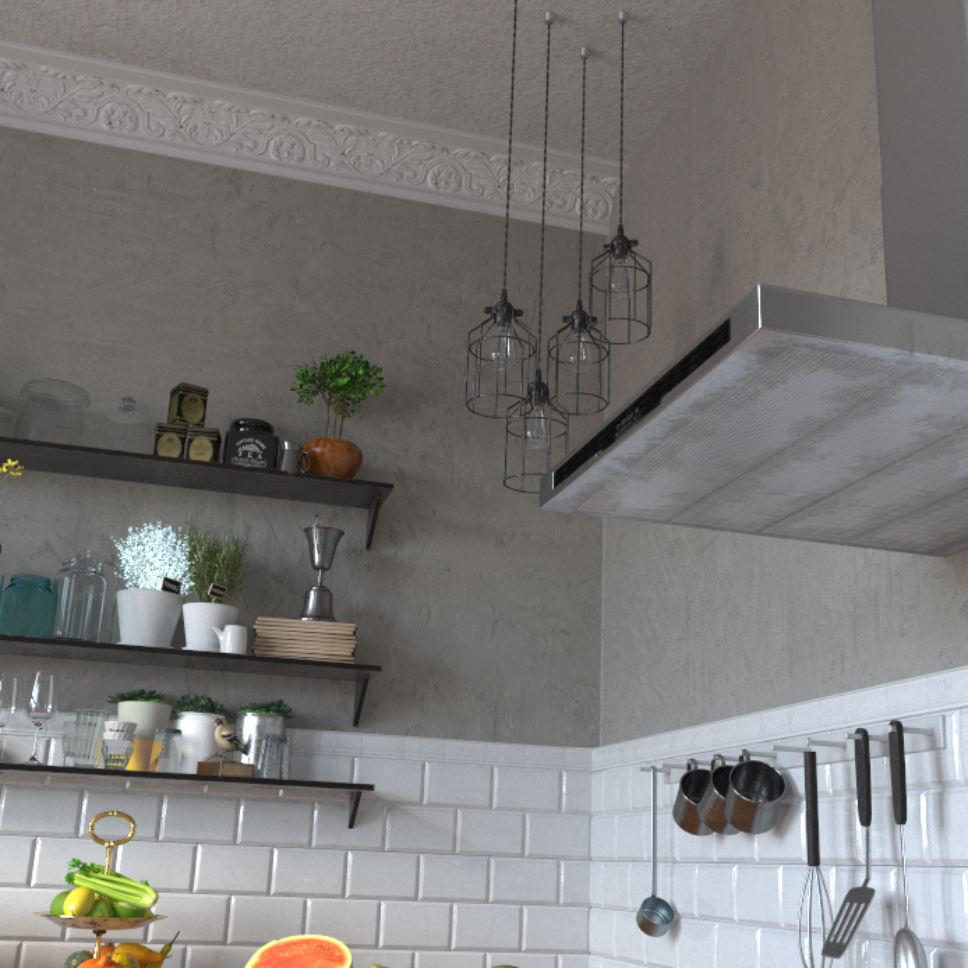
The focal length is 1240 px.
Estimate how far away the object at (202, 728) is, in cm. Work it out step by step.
Edges: (194, 694), (194, 773)
Physical span ≈ 20.2 cm
Span in pixels = 773 - 694 = 79 px
Depth = focal length * physical span / span in pixels = 1240 * 20.2 / 79 = 317.1 cm
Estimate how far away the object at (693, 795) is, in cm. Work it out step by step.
Edges: (690, 758), (691, 833)
Physical span ≈ 16.0 cm
Span in pixels = sqrt((691 - 690)^2 + (833 - 758)^2) = 75 px
Depth = focal length * physical span / span in pixels = 1240 * 16.0 / 75 = 264.5 cm
